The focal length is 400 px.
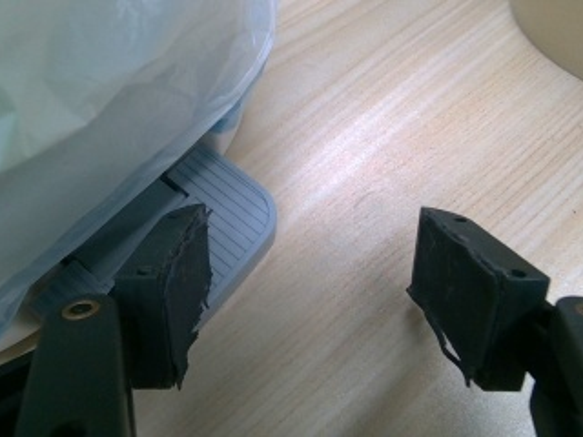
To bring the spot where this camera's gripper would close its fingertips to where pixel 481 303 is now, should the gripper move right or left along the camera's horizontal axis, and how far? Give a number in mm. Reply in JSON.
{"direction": "right", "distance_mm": 27}

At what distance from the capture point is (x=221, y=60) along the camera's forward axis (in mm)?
90

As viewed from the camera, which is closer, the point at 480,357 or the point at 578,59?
the point at 480,357

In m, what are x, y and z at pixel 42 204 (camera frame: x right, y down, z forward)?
(-0.047, -0.003, 0.073)

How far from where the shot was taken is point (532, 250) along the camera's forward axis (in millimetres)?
117

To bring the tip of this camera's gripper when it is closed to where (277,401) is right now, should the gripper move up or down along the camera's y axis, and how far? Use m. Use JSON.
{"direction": "down", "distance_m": 0.040}

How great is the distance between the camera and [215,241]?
0.116 meters

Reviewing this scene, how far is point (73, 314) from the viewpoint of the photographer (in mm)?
63

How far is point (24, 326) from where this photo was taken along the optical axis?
0.095 metres

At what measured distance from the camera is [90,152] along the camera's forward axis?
0.073m

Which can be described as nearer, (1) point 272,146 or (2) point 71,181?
(2) point 71,181

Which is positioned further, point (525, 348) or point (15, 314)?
point (15, 314)

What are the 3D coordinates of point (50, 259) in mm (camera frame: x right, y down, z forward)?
(-55, 9, 88)

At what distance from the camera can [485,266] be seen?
0.070m

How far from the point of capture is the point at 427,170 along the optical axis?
0.437 ft

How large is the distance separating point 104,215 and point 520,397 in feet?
0.358

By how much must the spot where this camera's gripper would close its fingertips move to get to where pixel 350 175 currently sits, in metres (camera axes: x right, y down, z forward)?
(0.013, -0.022, 0.021)

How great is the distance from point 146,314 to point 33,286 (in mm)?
63

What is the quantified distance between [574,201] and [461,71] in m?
0.064

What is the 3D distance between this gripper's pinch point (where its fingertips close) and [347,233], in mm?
15

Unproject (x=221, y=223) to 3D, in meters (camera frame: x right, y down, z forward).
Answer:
(-0.021, 0.001, 0.118)

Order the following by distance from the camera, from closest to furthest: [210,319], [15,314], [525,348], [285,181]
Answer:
[525,348], [15,314], [210,319], [285,181]

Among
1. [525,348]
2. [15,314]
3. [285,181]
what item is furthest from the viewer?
[285,181]

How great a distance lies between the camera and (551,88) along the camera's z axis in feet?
0.481
